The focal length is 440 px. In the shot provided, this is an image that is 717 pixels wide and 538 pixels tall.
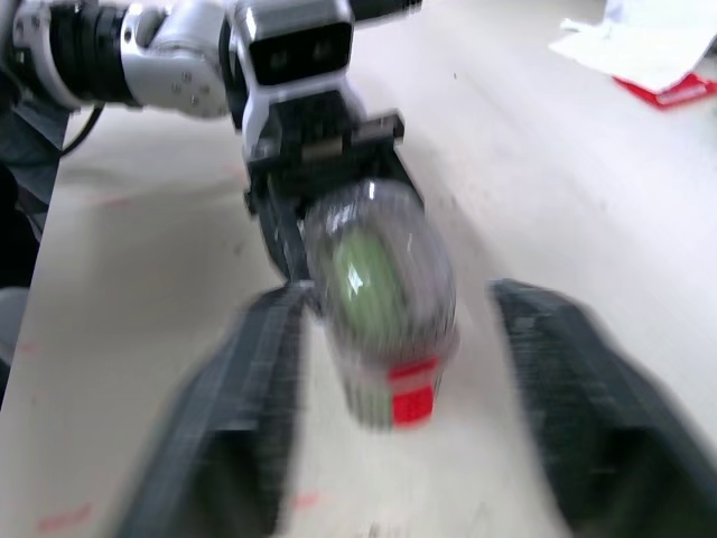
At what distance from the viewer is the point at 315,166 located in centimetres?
19.2

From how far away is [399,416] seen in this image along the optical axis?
0.488 ft

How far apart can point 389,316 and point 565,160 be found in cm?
26.7

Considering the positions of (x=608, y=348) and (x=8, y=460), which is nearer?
(x=608, y=348)

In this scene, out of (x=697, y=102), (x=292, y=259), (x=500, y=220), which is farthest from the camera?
(x=697, y=102)

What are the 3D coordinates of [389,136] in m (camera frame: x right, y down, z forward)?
(0.013, -0.059, 0.194)

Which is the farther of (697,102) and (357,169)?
(697,102)

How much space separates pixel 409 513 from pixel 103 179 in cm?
30.0

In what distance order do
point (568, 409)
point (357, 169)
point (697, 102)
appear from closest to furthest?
1. point (568, 409)
2. point (357, 169)
3. point (697, 102)

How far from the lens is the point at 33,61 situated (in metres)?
0.258

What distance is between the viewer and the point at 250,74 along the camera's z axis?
17.7 centimetres

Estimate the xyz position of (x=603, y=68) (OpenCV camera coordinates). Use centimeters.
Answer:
(22.1, -18.2, 39.3)

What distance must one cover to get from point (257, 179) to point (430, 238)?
0.298 ft

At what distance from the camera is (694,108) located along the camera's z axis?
365mm

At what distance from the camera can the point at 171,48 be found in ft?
0.815

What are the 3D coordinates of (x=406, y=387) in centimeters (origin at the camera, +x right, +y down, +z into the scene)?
(1.4, 3.5, 13.1)

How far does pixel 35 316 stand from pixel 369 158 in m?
0.203

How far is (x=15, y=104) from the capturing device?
28.8 cm

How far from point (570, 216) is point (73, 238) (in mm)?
324

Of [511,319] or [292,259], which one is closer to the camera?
[511,319]

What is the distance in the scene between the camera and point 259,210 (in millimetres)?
196

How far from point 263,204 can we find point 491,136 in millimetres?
222

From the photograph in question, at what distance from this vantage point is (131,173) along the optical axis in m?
0.322
